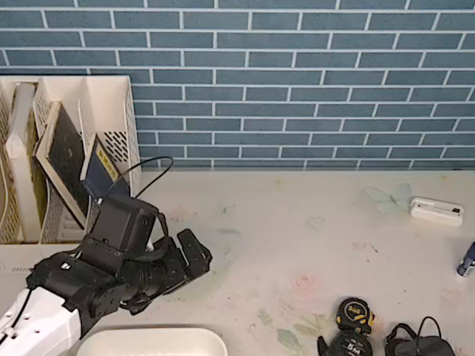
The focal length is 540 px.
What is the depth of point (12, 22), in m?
0.992
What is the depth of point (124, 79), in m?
1.021
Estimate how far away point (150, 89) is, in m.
1.100
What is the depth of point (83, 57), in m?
1.047
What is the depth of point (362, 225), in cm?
114.2
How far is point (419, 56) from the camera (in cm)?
105.0
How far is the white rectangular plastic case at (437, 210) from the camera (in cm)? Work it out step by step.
Opposite edges: (410, 204), (464, 217)
Physical size ≈ 11.6 cm
Apparent size = √((464 - 410)² + (217 - 204)²) = 56 px
Depth = focal length × physical size / apparent size = 540 × 11.6 / 56 = 111.9 cm
